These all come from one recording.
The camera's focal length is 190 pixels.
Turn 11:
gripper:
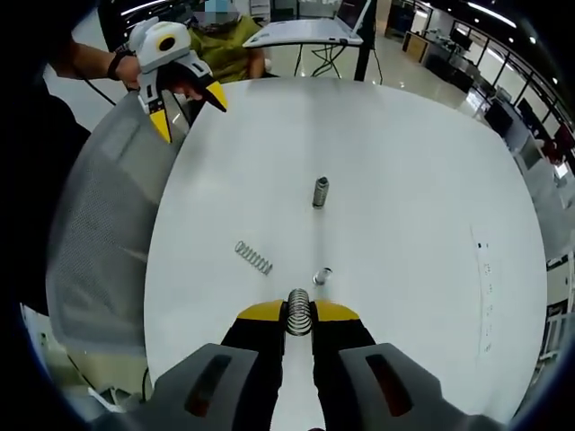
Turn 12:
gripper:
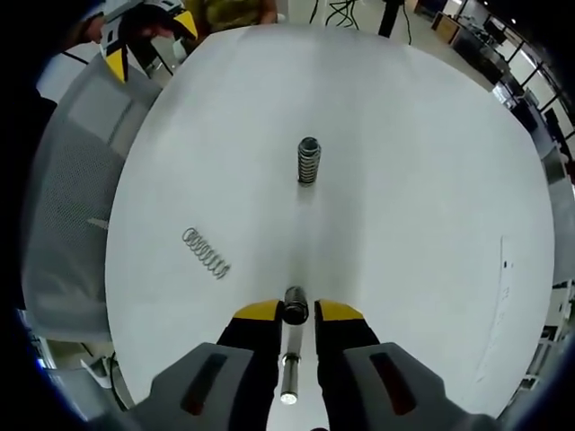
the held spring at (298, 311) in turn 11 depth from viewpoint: 108 mm
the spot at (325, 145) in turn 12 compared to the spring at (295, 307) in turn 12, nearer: The spring at (295, 307) in turn 12
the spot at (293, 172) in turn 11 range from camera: 287 mm
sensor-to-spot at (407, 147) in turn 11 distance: 317 mm
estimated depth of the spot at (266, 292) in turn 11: 219 mm
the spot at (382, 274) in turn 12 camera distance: 154 mm
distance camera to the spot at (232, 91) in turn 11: 400 mm
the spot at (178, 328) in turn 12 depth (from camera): 144 mm
